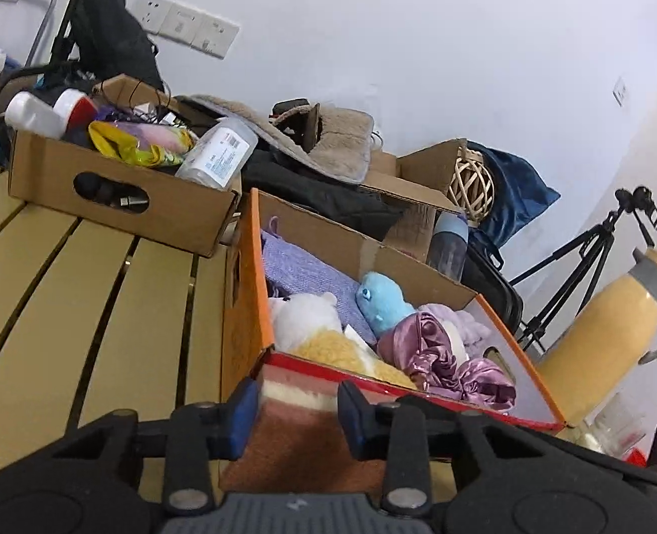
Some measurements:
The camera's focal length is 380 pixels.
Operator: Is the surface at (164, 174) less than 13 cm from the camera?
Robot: Nope.
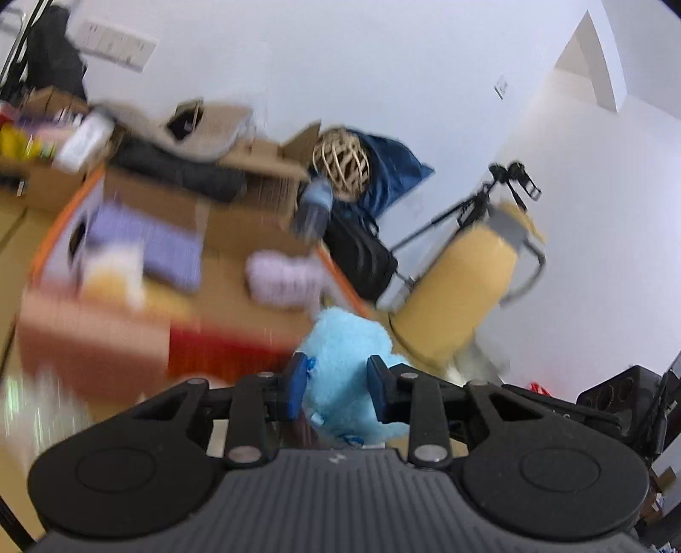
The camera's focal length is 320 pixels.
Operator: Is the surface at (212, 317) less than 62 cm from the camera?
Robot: Yep.
